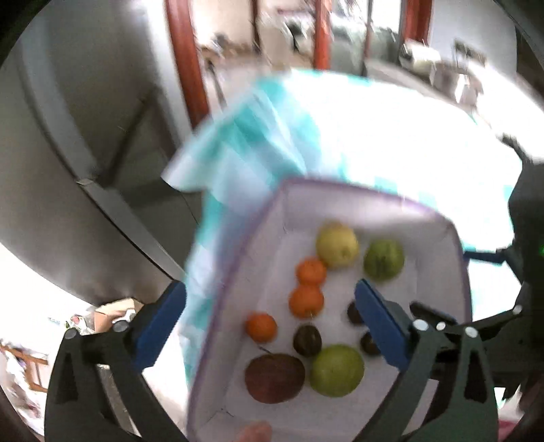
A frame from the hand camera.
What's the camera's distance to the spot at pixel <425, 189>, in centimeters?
Approx. 39.8 centimeters
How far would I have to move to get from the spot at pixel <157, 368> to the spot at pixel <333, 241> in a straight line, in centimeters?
Approx. 109.1 centimeters
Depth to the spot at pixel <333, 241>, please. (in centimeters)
Approx. 26.6 centimeters
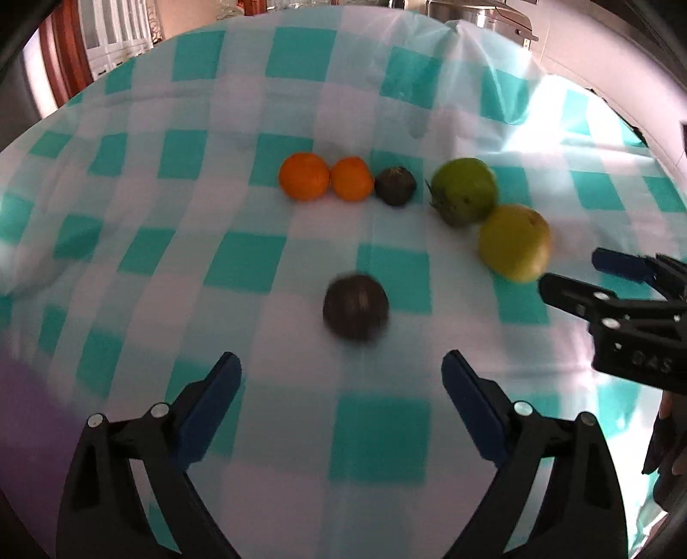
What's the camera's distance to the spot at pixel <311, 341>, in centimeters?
Approx. 16.5 centimeters
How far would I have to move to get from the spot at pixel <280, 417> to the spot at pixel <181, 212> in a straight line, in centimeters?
Approx. 21.0 centimeters
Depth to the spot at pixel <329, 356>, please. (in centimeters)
Approx. 16.0 centimeters
